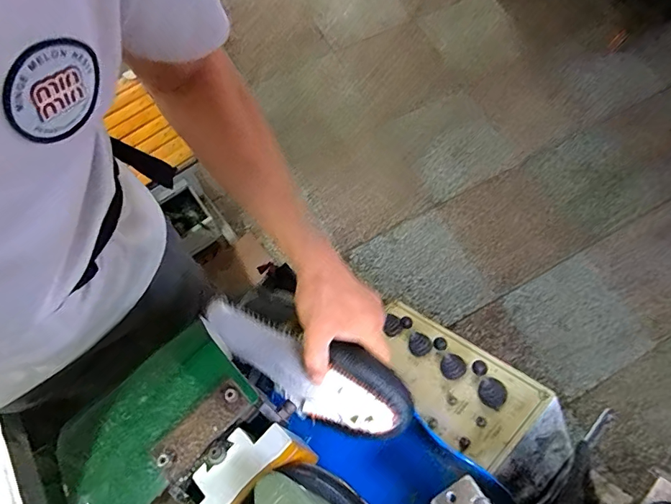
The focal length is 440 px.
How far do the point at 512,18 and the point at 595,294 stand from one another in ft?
4.184

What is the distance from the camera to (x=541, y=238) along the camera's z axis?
1581mm

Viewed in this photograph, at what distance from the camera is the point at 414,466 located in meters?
0.552

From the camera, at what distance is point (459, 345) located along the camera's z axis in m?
0.734

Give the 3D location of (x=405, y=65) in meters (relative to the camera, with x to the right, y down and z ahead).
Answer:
(0.289, -0.770, 1.821)

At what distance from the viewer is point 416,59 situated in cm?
184.3

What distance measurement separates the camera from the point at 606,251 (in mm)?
1564

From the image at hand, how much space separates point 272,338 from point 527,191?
4.609 ft

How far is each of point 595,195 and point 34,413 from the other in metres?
1.768

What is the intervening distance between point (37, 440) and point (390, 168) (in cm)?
131.9

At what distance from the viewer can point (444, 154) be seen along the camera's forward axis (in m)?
1.678

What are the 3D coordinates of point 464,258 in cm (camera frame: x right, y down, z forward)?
(45.1, 2.4, 154.1)

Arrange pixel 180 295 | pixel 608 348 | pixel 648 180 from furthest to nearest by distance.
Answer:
pixel 648 180 → pixel 608 348 → pixel 180 295

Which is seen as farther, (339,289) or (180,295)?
(180,295)

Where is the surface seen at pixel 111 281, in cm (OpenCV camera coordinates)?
(-24.1, 3.1, 47.3)

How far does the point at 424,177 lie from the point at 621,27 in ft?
4.069

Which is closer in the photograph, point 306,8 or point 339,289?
point 339,289

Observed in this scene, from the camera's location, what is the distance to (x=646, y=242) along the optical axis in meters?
1.574

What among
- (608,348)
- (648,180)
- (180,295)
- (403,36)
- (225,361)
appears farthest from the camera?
(403,36)

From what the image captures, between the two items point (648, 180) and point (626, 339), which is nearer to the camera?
point (626, 339)

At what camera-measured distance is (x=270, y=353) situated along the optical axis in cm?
50.9

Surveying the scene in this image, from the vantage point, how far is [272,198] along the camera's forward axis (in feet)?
1.477

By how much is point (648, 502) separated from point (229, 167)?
44.1 centimetres
